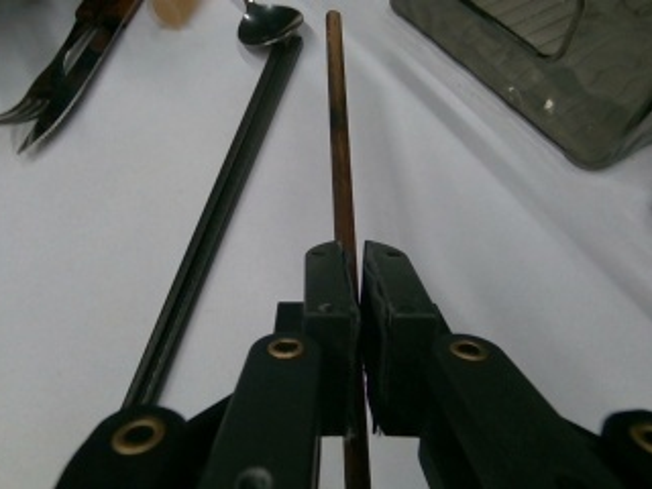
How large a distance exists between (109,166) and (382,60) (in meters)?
0.15

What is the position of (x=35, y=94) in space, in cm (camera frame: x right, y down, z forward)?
(-16.0, -8.2, 23.5)

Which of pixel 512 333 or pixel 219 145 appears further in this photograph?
pixel 219 145

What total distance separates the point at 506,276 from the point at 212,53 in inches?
7.63

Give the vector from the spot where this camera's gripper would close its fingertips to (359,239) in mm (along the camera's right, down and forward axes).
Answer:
(9, -9, 64)

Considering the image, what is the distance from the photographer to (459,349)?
7.1 centimetres

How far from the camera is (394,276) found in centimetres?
8.5

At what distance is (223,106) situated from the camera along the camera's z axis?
22.2 centimetres

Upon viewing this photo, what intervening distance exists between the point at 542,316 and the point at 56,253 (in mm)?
194

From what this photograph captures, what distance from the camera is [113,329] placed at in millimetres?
166

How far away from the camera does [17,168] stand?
214mm

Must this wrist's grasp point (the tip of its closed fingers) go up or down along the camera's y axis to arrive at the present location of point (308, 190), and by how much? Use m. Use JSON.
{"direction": "up", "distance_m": 0.030}

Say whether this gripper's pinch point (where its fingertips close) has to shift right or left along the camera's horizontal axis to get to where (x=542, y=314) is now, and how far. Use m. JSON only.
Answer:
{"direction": "right", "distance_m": 0.070}

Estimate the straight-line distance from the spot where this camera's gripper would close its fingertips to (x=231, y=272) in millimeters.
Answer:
74

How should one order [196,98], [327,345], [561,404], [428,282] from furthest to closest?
1. [196,98]
2. [428,282]
3. [561,404]
4. [327,345]

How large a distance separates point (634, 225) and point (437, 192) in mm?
72

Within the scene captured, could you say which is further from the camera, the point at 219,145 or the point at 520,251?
the point at 219,145

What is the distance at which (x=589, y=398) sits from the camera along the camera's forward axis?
14.0 cm

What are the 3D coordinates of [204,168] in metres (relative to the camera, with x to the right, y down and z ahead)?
(-0.056, -0.035, 0.203)

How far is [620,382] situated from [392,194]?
0.331ft

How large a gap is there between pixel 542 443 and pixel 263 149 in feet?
0.58

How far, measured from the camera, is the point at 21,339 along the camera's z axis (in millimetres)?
167

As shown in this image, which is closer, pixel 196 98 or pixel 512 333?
pixel 512 333

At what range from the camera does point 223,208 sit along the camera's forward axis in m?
0.19

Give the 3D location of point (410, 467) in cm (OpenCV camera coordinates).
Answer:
(2.4, 6.5, 12.9)

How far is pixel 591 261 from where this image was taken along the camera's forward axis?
16.2 cm

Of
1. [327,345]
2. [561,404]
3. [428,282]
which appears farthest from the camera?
[428,282]
